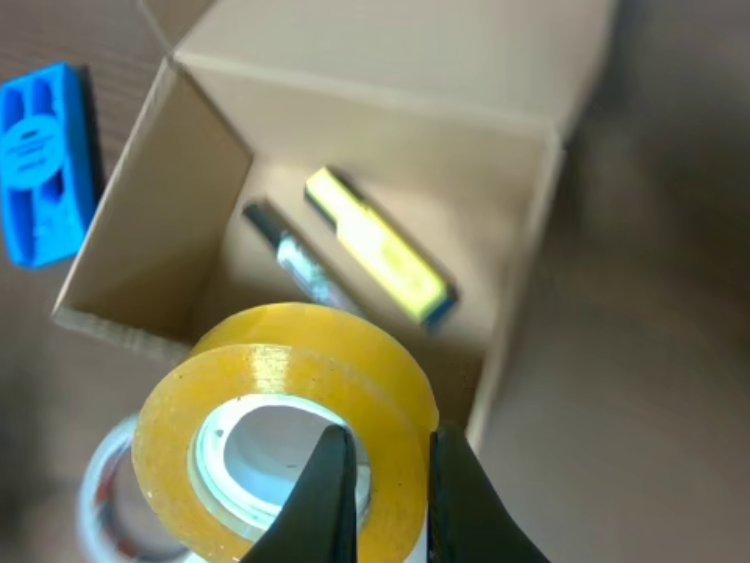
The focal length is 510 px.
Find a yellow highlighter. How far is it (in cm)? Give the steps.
Position in the image: (394, 263)
Edges: (308, 178), (444, 314)
Size in the image = sqrt((444 - 308)^2 + (314 - 178)^2) = 192 px
Physical size ≈ 11.7 cm
Distance = focal length * physical size / size in the image = 510 * 11.7 / 192 = 31.1 cm
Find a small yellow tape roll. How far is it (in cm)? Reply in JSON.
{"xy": [292, 349], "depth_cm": 9.1}
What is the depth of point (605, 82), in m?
0.316
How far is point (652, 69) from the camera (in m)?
0.314
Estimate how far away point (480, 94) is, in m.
0.220
